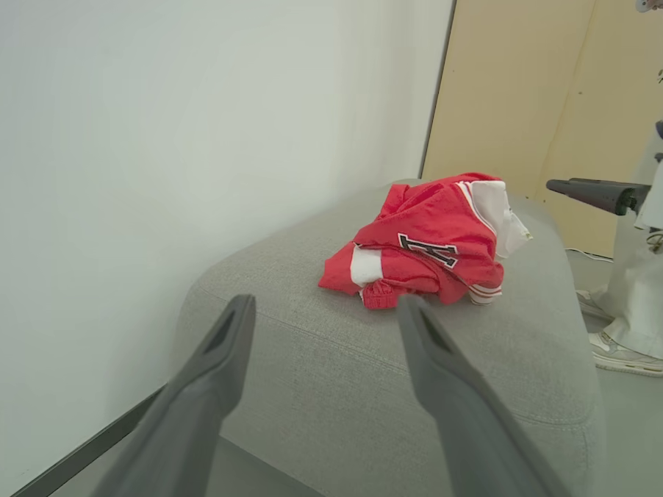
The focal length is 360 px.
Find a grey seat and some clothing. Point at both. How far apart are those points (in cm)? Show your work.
Grey seat: at (328, 420), depth: about 39.8 cm
Clothing: at (446, 229), depth: about 38.9 cm
Offset across the image: about 24.7 cm
Depth offset = 39.8 - 38.9 = 0.9 cm
Distance = sqrt(offset across the image^2 + depth offset^2) = sqrt(24.7^2 + 0.9^2) = 24.7 cm
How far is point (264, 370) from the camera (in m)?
0.430
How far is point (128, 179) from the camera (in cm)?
49.6
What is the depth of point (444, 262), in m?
0.387
